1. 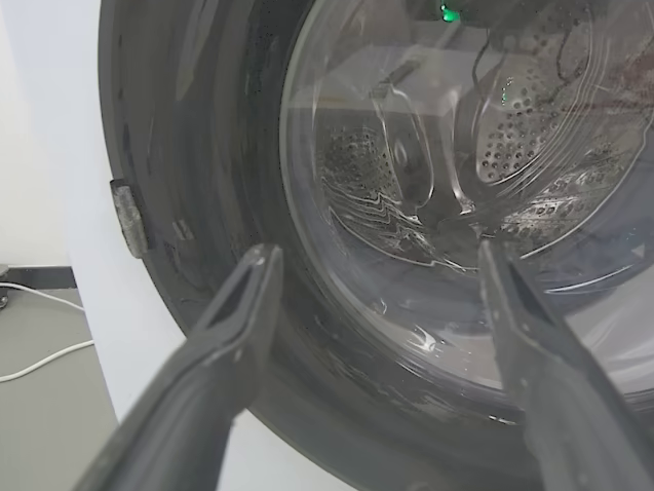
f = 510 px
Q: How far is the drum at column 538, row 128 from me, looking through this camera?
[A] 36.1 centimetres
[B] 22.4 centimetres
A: [A]
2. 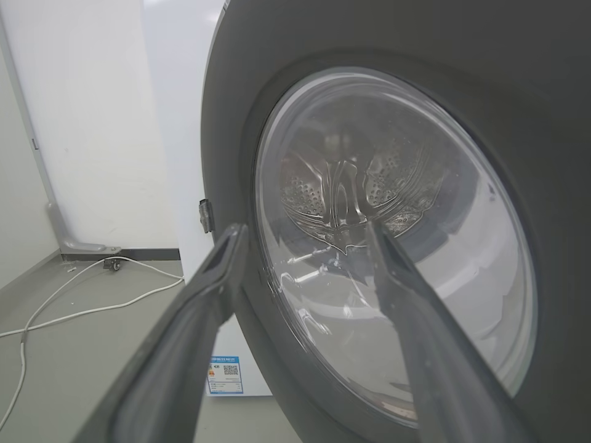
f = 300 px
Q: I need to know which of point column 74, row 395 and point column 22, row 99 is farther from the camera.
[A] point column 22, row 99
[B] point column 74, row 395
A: [A]
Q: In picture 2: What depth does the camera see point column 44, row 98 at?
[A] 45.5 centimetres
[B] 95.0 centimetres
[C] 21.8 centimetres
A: [B]
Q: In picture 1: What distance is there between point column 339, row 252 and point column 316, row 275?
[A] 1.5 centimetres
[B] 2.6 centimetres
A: [B]
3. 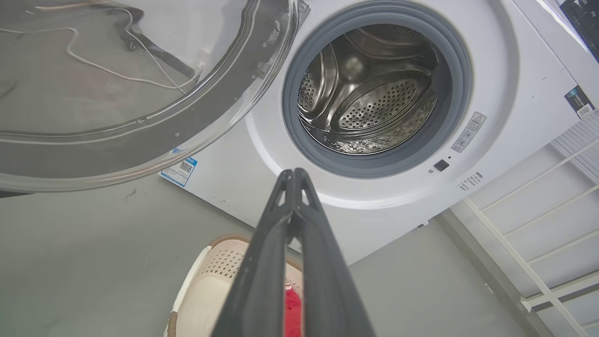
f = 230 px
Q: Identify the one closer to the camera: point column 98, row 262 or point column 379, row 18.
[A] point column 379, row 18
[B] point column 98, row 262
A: [A]
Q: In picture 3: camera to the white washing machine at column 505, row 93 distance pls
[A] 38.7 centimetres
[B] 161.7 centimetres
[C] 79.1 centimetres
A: [A]
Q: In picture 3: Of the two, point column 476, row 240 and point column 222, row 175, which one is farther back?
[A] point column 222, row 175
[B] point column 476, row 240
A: [B]
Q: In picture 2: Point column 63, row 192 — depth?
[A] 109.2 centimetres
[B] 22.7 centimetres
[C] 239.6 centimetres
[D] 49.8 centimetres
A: [A]
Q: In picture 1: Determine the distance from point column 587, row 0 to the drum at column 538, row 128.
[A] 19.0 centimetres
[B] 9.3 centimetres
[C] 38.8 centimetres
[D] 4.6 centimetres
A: [B]
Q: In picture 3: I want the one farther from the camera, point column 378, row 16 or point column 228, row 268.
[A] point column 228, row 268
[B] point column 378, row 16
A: [A]
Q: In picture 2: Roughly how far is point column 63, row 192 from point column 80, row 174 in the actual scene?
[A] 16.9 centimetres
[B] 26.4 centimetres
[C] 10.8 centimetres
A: [C]
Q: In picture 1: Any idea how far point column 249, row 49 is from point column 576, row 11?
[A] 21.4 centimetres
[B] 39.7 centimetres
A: [A]
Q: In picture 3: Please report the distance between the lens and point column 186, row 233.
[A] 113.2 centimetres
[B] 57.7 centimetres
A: [B]
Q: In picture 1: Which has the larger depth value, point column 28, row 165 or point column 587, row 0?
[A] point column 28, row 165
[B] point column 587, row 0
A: [A]
